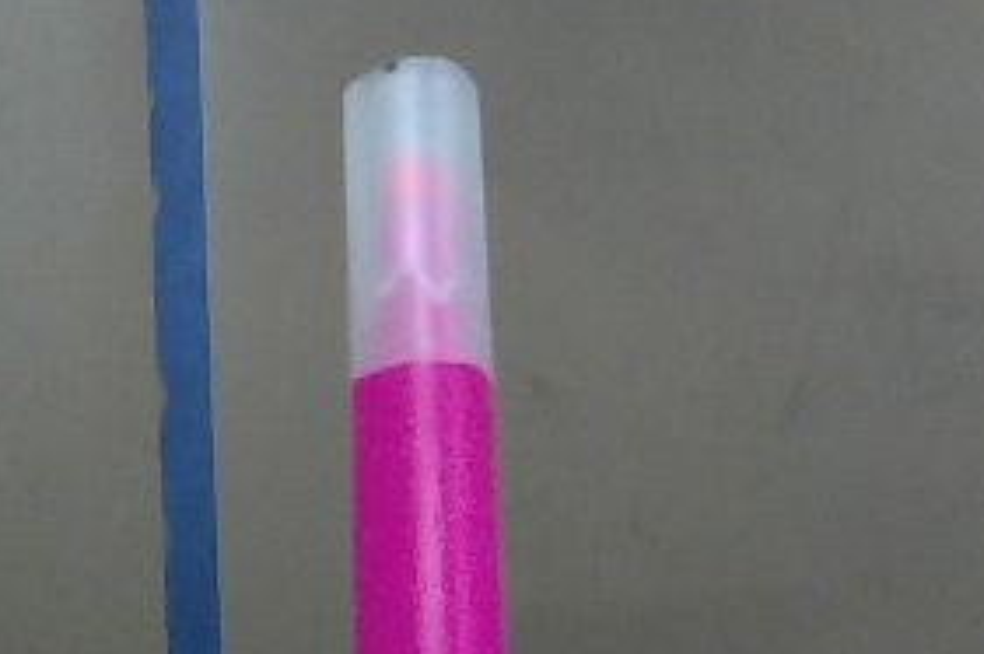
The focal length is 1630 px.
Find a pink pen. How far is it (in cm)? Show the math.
Location: (428, 533)
Opposite edges: (360, 601), (500, 596)
Span in pixels = √((500 - 360)² + (601 - 596)²) = 140 px
True span ≈ 1.4 cm
Distance from the camera = focal length · true span / span in pixels = 1630 · 1.4 / 140 = 16.3 cm
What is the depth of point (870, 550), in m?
0.304
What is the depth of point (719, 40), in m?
0.312
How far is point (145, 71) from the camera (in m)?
0.306
